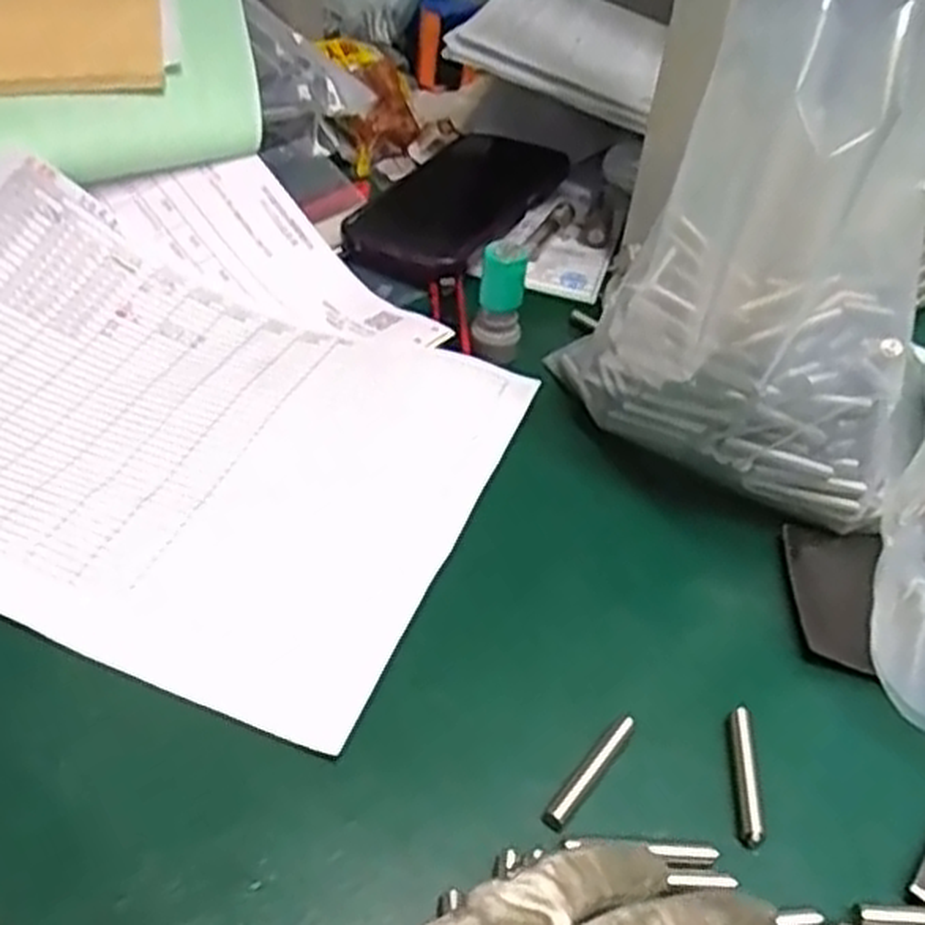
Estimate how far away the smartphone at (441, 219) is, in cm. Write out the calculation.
Edges: (372, 269), (543, 146)
Actual span parallel to the image plane ≈ 12.5 cm
Span in the image = sqrt((543 - 372)^2 + (269 - 146)^2) = 211 px
Focal length ≈ 960 px
Depth = focal length * actual span / span in the image = 960 * 12.5 / 211 = 56.9 cm
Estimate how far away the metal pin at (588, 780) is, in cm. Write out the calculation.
Edges: (630, 716), (547, 826)
Actual span parallel to the image plane ≈ 4.6 cm
Span in the image = sqrt((630 - 547)^2 + (826 - 716)^2) = 138 px
Depth = focal length * actual span / span in the image = 960 * 4.6 / 138 = 32.0 cm
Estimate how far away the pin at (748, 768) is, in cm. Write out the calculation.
Edges: (738, 706), (753, 849)
Actual span parallel to the image plane ≈ 4.9 cm
Span in the image = sqrt((753 - 738)^2 + (849 - 706)^2) = 144 px
Depth = focal length * actual span / span in the image = 960 * 4.9 / 144 = 32.7 cm
